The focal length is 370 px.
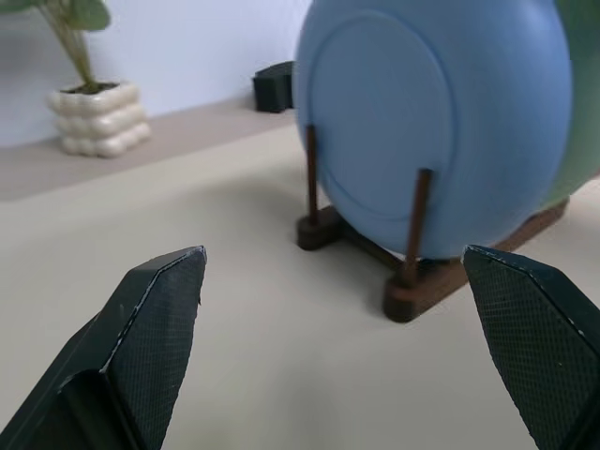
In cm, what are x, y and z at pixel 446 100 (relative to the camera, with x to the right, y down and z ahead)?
(6.6, -5.7, 16.5)

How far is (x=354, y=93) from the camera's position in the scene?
21.2 centimetres

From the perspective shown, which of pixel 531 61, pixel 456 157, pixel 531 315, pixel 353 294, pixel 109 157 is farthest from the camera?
pixel 109 157

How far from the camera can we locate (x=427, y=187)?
18.6 cm

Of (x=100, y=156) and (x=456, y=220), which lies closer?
(x=456, y=220)

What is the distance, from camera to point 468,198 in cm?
17.8

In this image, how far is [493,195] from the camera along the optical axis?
17.2cm

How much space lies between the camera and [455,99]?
162 mm

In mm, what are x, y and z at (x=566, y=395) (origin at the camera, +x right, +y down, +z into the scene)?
(46, 29, 63)

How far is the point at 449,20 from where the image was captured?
15.1cm

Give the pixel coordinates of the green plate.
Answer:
(581, 112)

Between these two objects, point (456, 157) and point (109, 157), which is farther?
point (109, 157)

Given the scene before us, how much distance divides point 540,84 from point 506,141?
2.4 centimetres

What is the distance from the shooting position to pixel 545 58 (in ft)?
0.471

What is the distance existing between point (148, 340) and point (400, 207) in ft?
0.563

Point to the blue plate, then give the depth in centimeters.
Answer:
(440,122), 17.2 centimeters

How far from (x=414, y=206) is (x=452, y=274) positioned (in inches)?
2.73

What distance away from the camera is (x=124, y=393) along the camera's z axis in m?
0.059

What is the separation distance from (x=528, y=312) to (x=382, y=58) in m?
0.153
